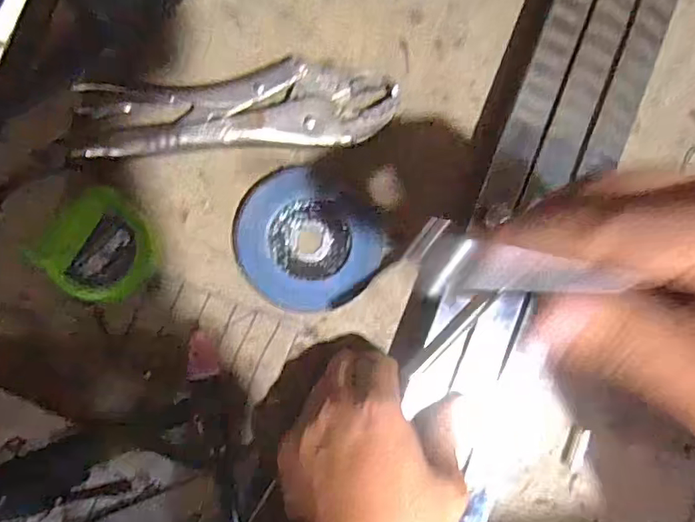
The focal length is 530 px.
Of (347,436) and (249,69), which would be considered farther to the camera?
(249,69)

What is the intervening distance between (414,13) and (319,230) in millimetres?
168

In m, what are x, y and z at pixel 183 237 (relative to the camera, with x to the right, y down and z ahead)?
(-0.112, -0.016, 0.359)

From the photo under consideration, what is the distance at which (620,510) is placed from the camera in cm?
37.6

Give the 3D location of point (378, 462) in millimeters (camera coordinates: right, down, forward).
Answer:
(16, 105, 276)

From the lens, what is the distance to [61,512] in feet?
1.129

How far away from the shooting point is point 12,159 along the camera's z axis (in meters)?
0.348

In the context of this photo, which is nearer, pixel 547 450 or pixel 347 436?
pixel 347 436

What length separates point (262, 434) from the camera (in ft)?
1.183

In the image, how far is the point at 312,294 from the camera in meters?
0.362

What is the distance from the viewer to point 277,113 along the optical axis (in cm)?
34.9

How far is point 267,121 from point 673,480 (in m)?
0.381

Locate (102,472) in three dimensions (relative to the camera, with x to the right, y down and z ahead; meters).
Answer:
(-0.158, 0.136, 0.341)

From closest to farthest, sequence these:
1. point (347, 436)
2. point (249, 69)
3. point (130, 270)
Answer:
point (347, 436) < point (130, 270) < point (249, 69)

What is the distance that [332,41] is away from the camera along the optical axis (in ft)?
1.207

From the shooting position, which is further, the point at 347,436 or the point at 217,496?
the point at 217,496

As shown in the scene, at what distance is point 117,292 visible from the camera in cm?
32.8

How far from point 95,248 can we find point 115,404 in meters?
0.107

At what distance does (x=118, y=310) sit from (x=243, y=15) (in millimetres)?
219

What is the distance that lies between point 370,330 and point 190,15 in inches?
9.73

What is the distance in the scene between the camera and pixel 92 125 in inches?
13.89

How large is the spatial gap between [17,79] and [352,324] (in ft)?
0.895

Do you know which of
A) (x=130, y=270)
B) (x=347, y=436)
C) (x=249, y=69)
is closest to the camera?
(x=347, y=436)
